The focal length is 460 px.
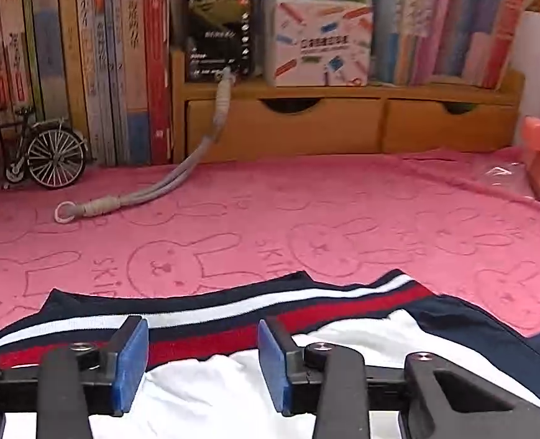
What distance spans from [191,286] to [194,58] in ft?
0.82

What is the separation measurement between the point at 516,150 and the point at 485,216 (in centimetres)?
20.1

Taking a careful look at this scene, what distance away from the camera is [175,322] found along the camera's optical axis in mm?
257

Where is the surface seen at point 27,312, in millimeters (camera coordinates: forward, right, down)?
(286, -166, 65)

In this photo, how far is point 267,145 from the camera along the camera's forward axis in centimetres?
50.5

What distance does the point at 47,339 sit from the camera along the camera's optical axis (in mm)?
220

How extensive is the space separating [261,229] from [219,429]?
23.4cm

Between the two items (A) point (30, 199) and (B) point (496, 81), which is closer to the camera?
(A) point (30, 199)

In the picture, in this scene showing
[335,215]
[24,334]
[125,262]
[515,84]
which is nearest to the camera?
[24,334]

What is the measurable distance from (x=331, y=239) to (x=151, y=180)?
0.19 metres

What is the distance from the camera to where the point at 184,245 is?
1.232 feet

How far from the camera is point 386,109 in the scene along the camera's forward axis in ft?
1.76

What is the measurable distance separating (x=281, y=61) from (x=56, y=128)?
0.25 metres

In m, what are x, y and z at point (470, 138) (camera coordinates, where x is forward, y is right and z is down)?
(0.590, 0.277, -0.108)

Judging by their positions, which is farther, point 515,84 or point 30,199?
point 515,84

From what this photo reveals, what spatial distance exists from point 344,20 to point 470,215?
0.806 ft

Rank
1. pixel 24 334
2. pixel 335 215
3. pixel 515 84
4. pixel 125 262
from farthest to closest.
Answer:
pixel 515 84
pixel 335 215
pixel 125 262
pixel 24 334

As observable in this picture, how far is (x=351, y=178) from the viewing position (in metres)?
0.50

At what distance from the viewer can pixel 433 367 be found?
0.297 feet

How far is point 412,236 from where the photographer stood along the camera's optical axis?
1.371 feet

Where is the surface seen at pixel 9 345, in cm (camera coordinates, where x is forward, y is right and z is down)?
(21.5, -13.8, 6.9)

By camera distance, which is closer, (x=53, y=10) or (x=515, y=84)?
(x=53, y=10)

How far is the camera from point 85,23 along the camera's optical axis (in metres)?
0.41
